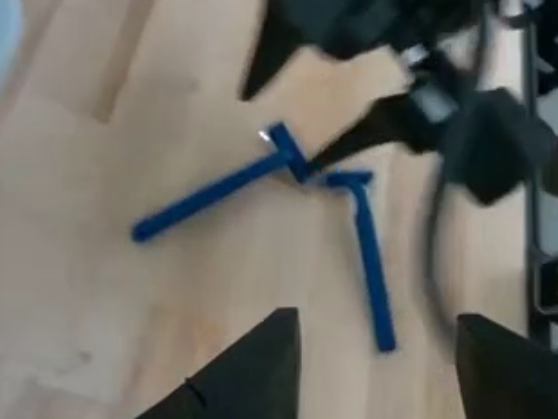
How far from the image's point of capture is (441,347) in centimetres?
36.6

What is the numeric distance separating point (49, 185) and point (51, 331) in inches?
2.66

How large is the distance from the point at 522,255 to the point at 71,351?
334mm

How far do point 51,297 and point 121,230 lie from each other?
0.045m

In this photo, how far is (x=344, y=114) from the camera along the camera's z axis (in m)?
0.391

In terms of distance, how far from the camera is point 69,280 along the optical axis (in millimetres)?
269

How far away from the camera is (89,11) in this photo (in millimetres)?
320

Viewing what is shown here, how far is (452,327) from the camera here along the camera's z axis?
376 mm

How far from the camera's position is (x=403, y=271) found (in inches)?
14.61

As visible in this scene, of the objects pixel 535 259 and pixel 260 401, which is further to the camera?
pixel 535 259

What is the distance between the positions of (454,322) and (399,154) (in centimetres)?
12.1

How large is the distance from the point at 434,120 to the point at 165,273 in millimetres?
148

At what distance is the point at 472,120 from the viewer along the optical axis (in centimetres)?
22.1

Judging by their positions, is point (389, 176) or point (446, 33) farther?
point (389, 176)

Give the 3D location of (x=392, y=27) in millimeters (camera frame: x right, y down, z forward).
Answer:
(38, -59, 191)

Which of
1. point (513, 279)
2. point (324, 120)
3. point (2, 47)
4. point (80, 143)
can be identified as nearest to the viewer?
point (2, 47)

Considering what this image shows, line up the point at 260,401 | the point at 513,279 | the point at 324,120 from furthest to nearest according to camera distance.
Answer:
the point at 513,279 > the point at 324,120 > the point at 260,401

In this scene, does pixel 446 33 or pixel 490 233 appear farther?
pixel 490 233

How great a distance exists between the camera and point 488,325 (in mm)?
94

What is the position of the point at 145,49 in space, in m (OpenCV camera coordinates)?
(-0.072, -0.087, 0.330)

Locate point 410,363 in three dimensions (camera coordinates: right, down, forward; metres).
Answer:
(0.081, 0.095, 0.350)

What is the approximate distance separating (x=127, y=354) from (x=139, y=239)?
0.182ft

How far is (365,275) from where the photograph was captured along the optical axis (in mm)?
353
